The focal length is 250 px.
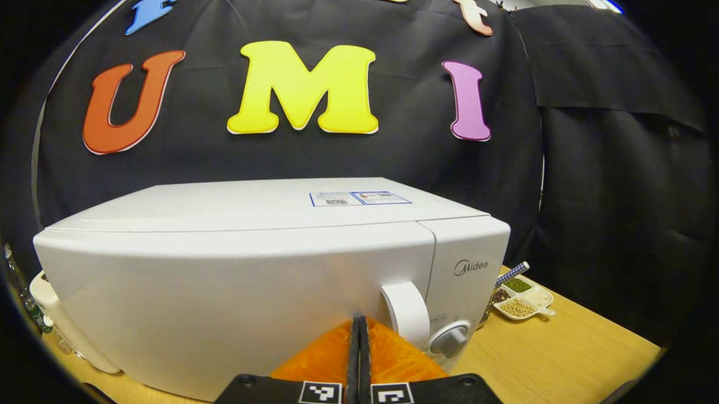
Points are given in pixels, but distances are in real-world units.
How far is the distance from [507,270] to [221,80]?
83.0 cm

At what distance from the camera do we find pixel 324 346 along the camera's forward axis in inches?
3.80

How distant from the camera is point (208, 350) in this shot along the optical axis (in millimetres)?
104

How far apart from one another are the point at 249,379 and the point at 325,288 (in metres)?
0.066

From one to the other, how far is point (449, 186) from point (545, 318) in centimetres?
44.4

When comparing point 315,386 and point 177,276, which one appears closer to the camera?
point 315,386

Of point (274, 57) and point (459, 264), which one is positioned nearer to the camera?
point (459, 264)

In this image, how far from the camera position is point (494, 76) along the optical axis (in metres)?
0.609

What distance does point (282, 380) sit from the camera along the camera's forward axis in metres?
0.060

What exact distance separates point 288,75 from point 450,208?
49.4cm

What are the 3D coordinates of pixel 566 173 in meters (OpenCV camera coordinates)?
(0.692, -0.124, 0.592)

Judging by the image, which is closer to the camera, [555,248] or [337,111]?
[337,111]

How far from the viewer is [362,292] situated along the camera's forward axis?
0.121 metres

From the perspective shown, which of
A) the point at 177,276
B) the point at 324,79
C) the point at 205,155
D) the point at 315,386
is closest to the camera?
the point at 315,386

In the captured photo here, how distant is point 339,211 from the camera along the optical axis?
166mm

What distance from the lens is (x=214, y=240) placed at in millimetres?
106

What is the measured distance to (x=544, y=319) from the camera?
29.6cm

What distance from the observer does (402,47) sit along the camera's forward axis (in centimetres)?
53.9

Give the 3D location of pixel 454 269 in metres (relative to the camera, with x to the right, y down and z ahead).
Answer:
(0.058, 0.046, 0.135)

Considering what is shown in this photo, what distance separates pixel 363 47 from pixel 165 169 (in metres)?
0.572

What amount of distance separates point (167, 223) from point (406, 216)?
0.530 feet

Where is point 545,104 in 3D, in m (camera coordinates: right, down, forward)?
(0.659, -0.414, 0.610)

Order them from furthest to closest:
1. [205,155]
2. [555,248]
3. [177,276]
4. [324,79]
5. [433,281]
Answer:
[555,248] → [324,79] → [205,155] → [433,281] → [177,276]
